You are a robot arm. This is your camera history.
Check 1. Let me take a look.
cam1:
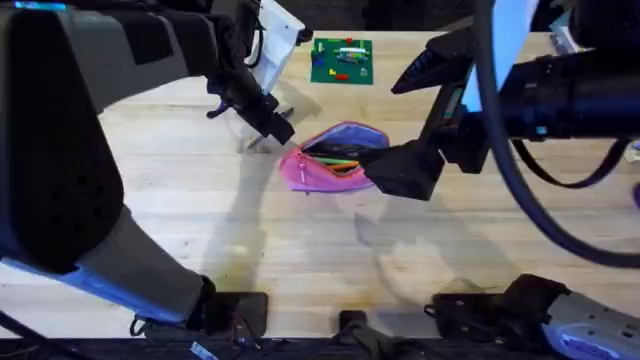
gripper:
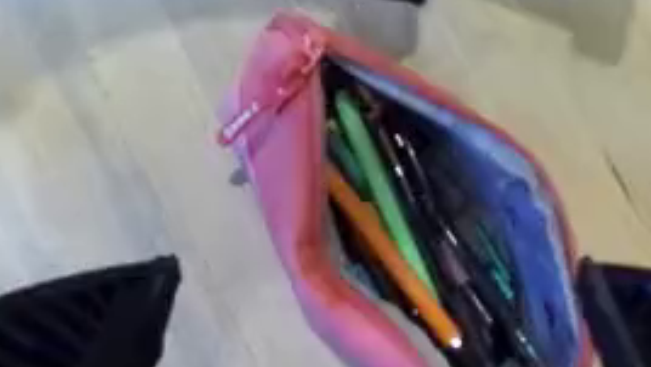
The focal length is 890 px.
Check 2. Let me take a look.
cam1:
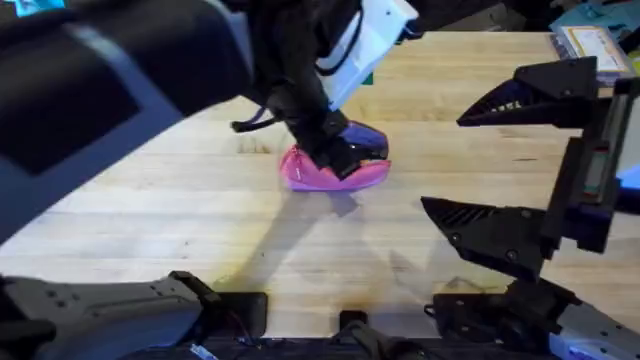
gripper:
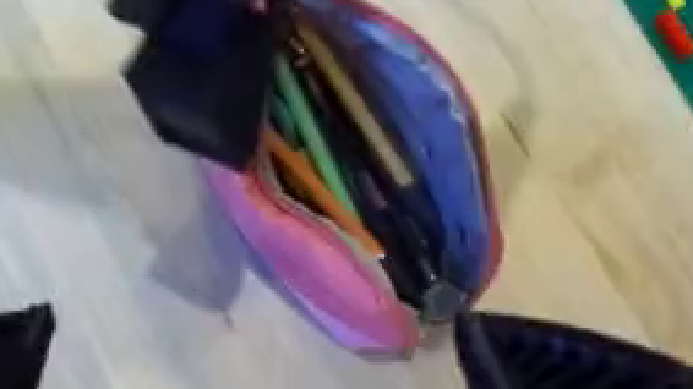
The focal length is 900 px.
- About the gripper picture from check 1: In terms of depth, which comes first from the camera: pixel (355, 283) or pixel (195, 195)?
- Pixel (355, 283)
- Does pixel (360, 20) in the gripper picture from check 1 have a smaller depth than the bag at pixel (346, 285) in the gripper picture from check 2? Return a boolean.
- False
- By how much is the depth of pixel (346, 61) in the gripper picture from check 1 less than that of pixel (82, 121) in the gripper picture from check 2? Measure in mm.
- 113 millimeters
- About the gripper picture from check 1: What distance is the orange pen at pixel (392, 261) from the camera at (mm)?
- 414 millimeters
